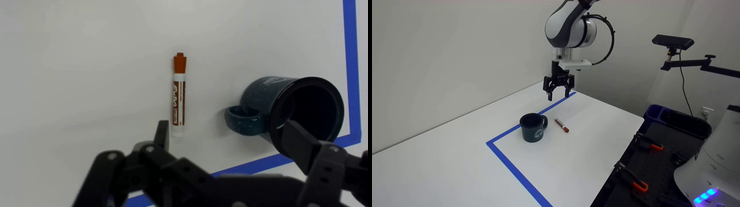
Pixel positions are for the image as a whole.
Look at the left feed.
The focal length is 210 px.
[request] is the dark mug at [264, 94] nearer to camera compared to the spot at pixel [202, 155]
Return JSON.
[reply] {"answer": true}
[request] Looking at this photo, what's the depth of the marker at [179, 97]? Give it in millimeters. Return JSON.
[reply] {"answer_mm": 309}
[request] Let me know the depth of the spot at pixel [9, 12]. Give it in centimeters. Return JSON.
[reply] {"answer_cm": 26.3}
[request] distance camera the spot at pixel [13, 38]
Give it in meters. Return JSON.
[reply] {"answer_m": 0.269}
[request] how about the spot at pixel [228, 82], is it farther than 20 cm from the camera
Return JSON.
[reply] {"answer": true}
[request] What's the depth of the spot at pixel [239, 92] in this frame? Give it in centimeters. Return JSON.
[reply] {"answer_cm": 33.7}
